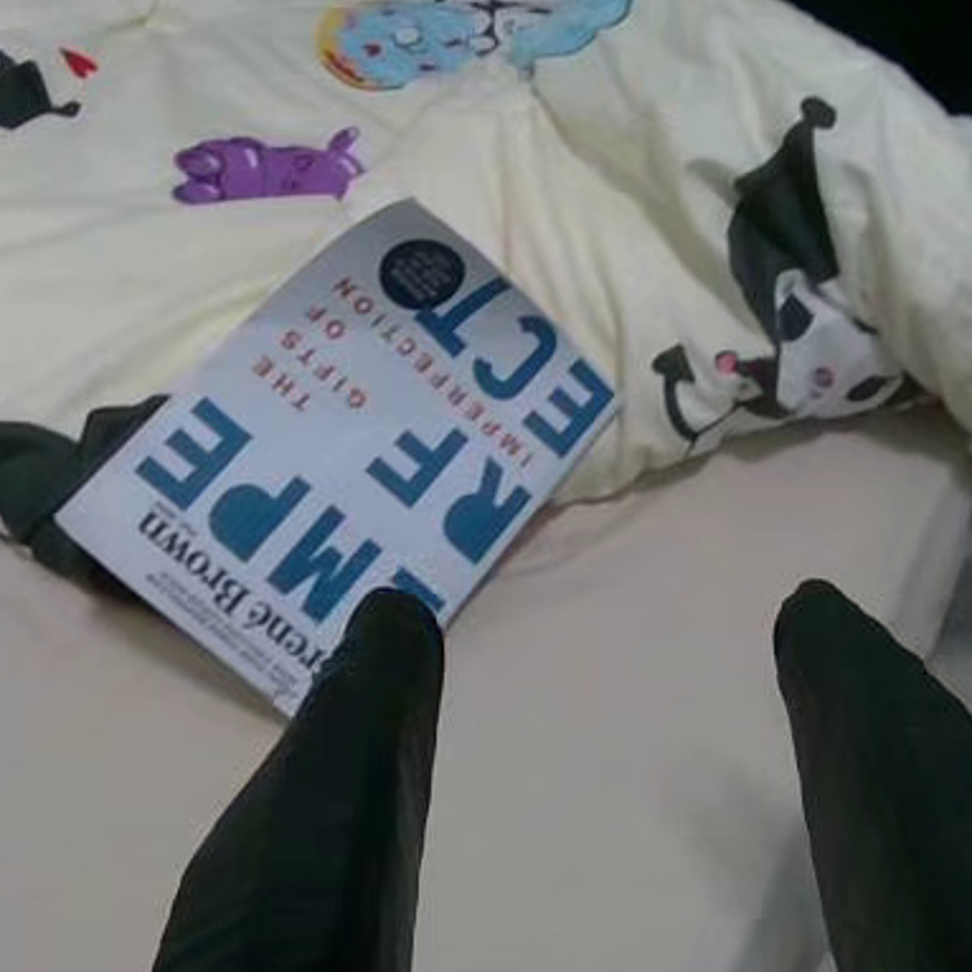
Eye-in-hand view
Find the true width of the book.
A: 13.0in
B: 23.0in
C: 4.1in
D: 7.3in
D

